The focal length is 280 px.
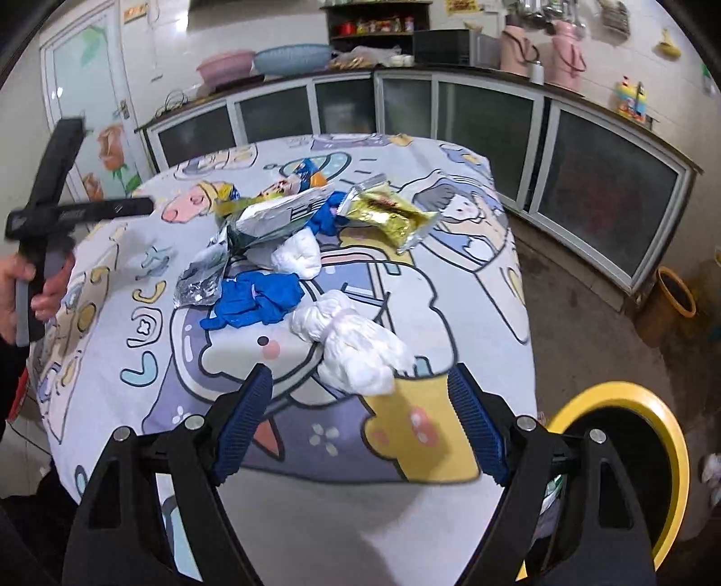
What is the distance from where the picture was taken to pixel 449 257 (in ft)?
0.87

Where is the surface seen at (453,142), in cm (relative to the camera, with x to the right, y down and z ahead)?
(48.4, -77.7, 122.1)

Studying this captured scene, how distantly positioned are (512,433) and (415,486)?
91mm

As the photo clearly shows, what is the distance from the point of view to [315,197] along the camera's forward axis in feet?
0.69

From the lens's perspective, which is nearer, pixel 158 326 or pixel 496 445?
pixel 496 445

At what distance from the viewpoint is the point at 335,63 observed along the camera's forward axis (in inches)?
56.17

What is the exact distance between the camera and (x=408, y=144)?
0.53m

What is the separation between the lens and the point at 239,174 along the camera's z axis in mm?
484

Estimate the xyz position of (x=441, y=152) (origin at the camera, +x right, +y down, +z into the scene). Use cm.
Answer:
(16.7, -28.6, 49.8)

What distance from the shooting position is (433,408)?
0.16 metres

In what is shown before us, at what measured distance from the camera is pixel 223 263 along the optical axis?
246 mm

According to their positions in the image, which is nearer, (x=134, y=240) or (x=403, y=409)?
(x=403, y=409)

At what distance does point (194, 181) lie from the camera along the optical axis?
1.652 ft

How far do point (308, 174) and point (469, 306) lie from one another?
252mm

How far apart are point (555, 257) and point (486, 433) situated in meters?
1.30

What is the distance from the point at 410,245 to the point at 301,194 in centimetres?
12.9

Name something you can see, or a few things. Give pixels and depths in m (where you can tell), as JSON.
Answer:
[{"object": "trash", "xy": [293, 252], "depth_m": 0.244}, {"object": "gold wrapper", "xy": [387, 216], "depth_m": 0.265}, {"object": "foil scrap", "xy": [200, 280], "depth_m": 0.227}, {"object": "yellow-rimmed bin", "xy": [631, 450]}, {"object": "worktop", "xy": [450, 280], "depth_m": 0.245}, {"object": "blue glove", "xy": [256, 299], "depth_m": 0.214}]

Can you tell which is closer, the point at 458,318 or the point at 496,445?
the point at 496,445
